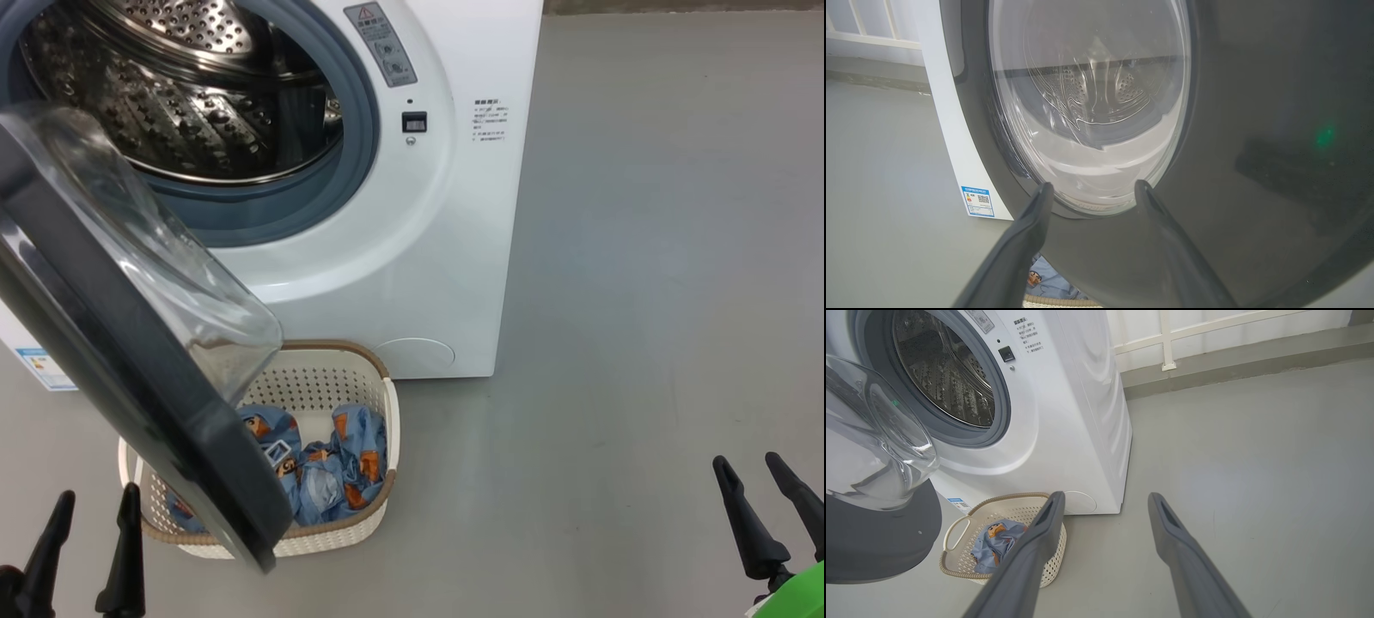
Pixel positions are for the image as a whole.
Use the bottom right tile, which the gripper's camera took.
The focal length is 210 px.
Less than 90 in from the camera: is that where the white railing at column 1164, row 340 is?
yes
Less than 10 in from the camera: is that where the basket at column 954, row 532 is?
no
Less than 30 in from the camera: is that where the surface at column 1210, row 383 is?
no
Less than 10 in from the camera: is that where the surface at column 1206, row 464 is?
no
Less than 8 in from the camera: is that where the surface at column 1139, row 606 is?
no
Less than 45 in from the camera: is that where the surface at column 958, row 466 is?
yes
